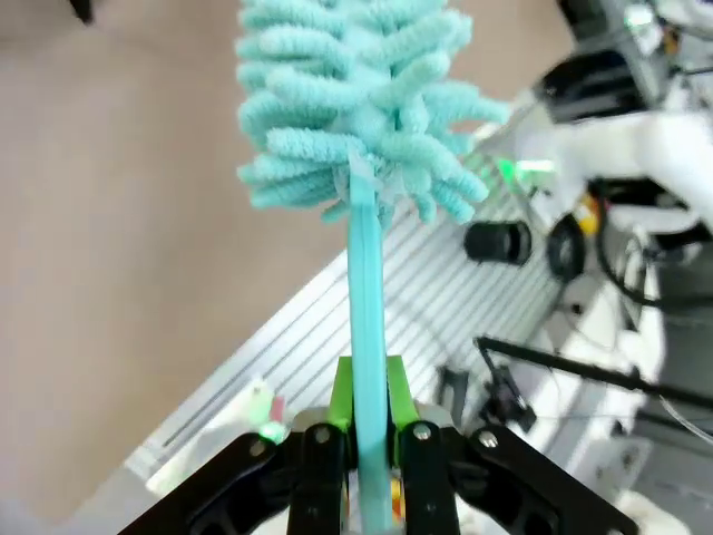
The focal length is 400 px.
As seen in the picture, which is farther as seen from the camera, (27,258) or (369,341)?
(27,258)

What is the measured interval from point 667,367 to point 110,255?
340.2 cm

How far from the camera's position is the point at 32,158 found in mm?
275

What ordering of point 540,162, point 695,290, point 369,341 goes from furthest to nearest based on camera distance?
point 695,290, point 540,162, point 369,341

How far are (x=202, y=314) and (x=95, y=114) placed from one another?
0.231 metres

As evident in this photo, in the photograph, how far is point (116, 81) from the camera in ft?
1.007

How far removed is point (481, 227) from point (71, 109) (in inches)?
26.45

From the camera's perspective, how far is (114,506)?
1.473ft

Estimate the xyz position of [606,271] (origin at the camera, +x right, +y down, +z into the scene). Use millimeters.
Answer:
(396, -23, 577)

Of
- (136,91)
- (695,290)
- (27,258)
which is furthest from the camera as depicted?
(695,290)

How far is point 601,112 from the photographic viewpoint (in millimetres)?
1623

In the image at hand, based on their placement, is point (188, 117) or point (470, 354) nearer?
point (188, 117)

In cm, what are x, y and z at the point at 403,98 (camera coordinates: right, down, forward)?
(1.1, -5.3, 10.6)

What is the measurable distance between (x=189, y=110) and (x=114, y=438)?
343mm

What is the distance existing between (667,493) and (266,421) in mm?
2574

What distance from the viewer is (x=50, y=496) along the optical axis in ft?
0.977

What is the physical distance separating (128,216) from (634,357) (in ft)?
4.212

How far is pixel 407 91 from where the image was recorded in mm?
104

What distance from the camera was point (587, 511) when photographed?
72mm

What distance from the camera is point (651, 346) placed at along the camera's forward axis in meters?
1.105

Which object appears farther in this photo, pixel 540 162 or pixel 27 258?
pixel 540 162

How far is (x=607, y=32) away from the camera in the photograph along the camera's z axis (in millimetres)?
1260

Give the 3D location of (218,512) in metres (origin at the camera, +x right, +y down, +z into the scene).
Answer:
(-0.034, 0.053, 0.080)
